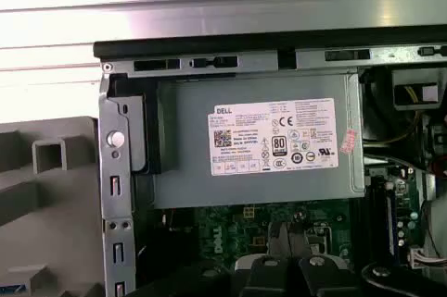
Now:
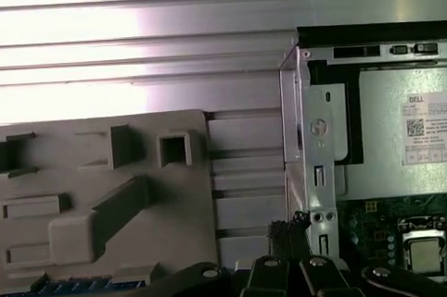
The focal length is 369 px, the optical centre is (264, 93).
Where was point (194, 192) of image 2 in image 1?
[82, 197]
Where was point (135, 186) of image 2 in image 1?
[16, 191]
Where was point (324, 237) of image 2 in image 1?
[119, 245]
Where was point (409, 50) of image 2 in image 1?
[209, 63]
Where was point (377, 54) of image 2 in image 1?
[178, 67]
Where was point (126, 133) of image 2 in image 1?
[15, 139]
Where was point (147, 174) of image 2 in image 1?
[37, 179]
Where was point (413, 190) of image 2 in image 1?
[222, 199]
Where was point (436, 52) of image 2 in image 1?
[235, 65]
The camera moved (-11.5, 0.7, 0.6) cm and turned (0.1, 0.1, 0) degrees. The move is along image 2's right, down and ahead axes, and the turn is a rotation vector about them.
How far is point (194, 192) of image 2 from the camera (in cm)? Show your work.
Same point in image 1: (82, 197)
Lens distortion: small
Corrected for the turn = (82, 197) rotated by (-0.1, -0.1, 0) degrees = (81, 198)
Shift in x = 81 - 194 = -113 px
Pixels from centre = 81 - 264 = -183 px
Depth = (focal length · move right - pixels from centre · move ahead) / shift = (369 · (-11.5) - (-183) · 0.6) / (-113) = (-4243.5 - (-109.8)) / (-113) = -4133.7 / (-113) = 36.6 cm
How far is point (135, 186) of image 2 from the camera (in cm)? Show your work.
Same point in image 1: (16, 191)
Lens distortion: small
Corrected for the turn = (16, 191) rotated by (-0.1, -0.1, 0) degrees = (15, 192)
Shift in x = 15 - 135 = -120 px
Pixels from centre = 15 - 264 = -249 px
Depth = (focal length · move right - pixels from centre · move ahead) / shift = (369 · (-11.5) - (-249) · 0.6) / (-120) = (-4243.5 - (-149.4)) / (-120) = -4094.1 / (-120) = 34.1 cm
